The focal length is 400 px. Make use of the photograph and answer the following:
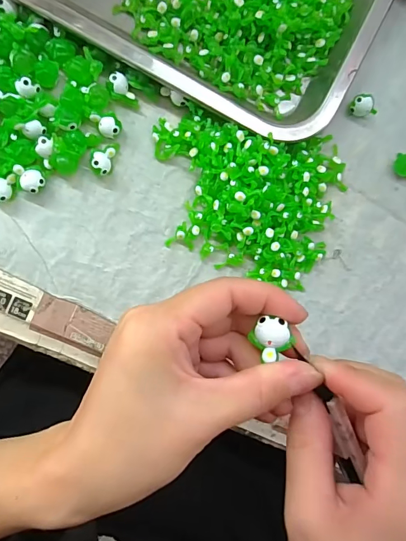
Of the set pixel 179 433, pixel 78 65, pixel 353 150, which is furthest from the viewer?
pixel 353 150

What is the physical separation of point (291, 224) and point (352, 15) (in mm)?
155

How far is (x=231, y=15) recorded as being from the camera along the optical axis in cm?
26.3

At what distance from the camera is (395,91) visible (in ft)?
0.97

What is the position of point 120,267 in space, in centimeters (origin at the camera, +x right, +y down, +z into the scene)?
(-5.8, -0.2, 27.9)

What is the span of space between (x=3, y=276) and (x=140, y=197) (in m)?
0.11

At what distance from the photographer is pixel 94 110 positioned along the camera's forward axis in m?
0.27

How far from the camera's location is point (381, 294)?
0.30m

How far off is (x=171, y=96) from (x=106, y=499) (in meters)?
0.24

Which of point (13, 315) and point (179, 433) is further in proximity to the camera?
point (13, 315)

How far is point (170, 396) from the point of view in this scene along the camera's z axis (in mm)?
151

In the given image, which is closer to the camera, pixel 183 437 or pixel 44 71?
pixel 183 437

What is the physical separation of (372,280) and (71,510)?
9.68 inches

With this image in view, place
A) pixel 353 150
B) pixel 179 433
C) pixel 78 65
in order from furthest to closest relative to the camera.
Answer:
pixel 353 150, pixel 78 65, pixel 179 433

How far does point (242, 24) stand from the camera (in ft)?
0.87

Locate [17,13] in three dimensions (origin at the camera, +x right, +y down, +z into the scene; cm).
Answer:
(-11.8, -16.3, 25.4)

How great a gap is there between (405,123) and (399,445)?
0.814ft

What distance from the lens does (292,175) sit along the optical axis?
0.27 m

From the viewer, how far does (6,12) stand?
25.1cm

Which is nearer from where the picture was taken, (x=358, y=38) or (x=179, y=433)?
(x=179, y=433)

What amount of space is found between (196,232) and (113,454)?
0.533 ft

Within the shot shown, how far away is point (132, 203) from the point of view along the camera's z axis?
278 mm

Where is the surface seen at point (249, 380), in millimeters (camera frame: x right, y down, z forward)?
(18, 44, 158)
